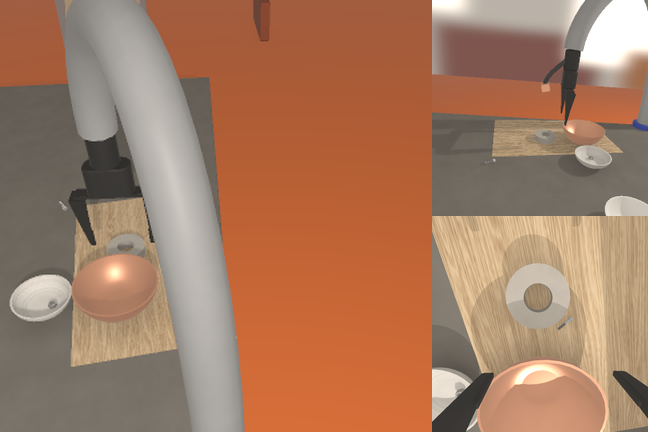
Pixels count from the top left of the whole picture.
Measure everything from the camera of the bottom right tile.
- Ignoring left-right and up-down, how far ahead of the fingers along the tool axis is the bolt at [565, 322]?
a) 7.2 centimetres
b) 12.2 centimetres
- a
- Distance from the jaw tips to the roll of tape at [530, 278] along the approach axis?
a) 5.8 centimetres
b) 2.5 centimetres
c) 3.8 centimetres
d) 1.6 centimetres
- a
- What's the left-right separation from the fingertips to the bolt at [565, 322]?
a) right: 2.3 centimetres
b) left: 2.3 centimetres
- a
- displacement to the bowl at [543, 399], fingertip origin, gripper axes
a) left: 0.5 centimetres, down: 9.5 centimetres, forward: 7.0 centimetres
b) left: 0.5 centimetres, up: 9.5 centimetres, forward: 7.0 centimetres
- a
